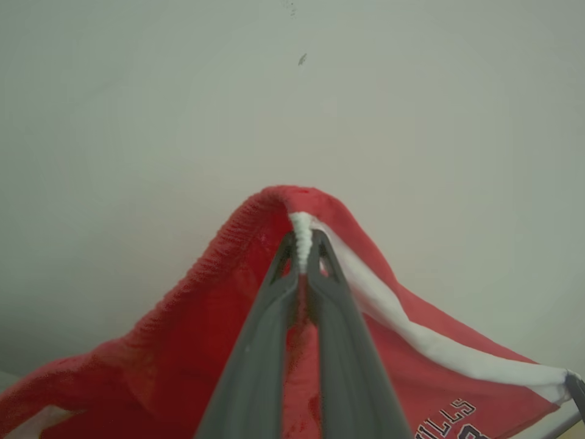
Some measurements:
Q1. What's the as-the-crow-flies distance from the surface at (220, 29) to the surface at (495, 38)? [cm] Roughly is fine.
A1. Roughly 29 centimetres.

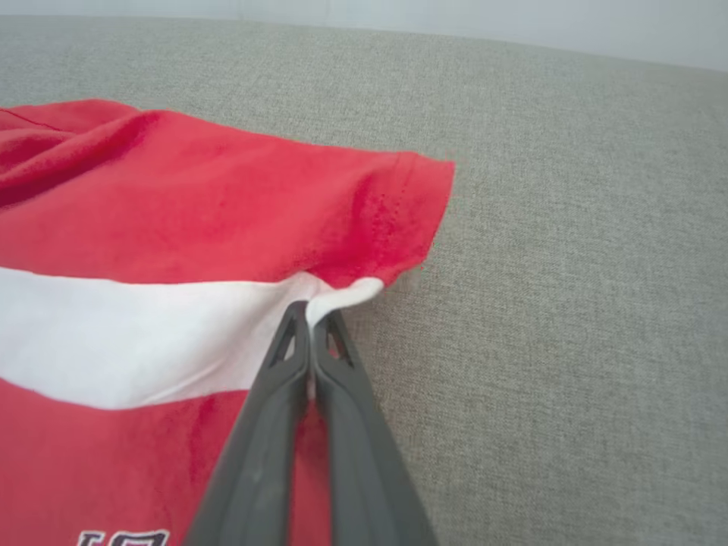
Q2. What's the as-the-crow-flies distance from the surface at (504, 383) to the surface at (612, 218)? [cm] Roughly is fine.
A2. Roughly 10 centimetres.

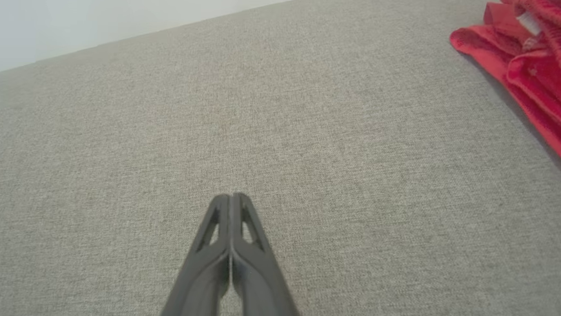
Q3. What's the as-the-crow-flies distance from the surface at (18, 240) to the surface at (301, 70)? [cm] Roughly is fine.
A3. Roughly 23 centimetres.

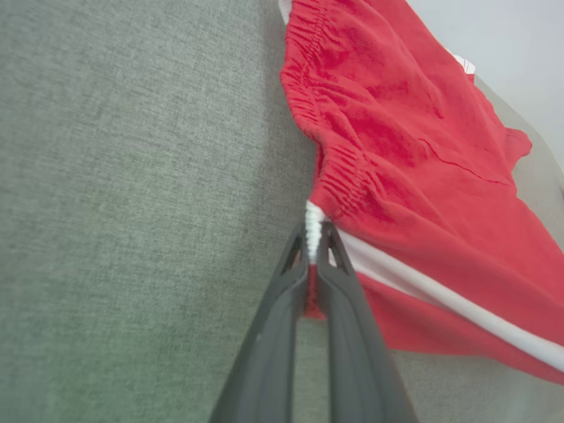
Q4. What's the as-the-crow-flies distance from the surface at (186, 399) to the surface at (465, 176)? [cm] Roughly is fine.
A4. Roughly 23 centimetres.

